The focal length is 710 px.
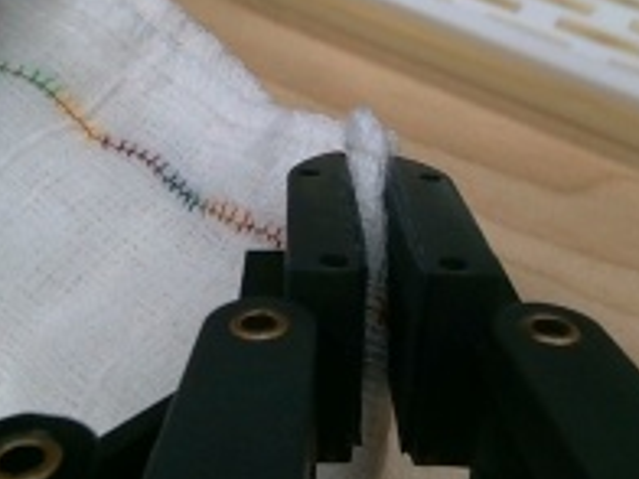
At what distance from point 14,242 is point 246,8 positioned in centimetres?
10.9

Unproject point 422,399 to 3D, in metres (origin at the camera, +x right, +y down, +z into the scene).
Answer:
(0.011, 0.017, 0.080)

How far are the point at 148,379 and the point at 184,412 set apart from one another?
4.7 cm

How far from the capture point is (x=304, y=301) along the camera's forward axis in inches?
3.05

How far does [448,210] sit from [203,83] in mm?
70

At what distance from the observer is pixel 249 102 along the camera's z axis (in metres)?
0.138

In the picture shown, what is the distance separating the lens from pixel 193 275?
0.123 m

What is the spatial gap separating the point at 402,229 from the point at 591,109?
0.099 meters

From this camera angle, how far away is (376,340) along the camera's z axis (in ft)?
0.300

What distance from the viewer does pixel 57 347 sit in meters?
0.109

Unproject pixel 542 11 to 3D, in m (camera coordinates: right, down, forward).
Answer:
(0.057, -0.058, 0.177)

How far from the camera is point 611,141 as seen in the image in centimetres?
16.7

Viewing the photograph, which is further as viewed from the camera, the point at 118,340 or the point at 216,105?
the point at 216,105

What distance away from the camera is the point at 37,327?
111 millimetres

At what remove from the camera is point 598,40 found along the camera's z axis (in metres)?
0.171

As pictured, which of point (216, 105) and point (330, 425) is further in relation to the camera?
point (216, 105)

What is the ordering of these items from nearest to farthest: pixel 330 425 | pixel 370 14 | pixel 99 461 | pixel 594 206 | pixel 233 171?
pixel 99 461 → pixel 330 425 → pixel 233 171 → pixel 594 206 → pixel 370 14

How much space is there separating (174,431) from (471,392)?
0.036 metres

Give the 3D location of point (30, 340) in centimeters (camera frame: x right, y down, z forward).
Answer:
(-4.4, 1.5, 10.9)

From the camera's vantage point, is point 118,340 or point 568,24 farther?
point 568,24

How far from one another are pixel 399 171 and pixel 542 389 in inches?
1.73

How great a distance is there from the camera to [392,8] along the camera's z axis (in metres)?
0.177

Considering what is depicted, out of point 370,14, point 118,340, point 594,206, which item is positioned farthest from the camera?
point 370,14
